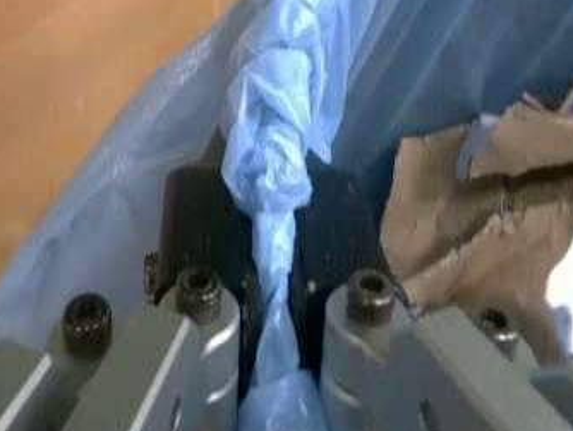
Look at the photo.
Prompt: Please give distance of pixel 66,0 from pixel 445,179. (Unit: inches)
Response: ~20.8 in

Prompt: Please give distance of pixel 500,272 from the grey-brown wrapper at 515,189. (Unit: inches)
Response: ~1.1 in

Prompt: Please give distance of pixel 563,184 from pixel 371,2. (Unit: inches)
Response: ~3.9 in

